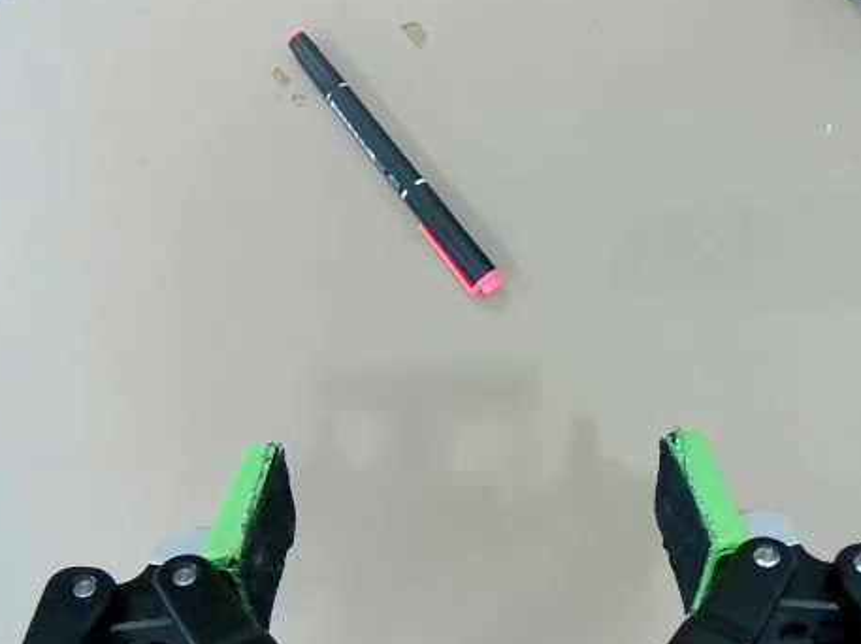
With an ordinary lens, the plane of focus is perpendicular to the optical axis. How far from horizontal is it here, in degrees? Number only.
10
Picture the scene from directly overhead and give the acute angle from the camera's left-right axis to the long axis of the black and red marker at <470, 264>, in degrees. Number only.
52
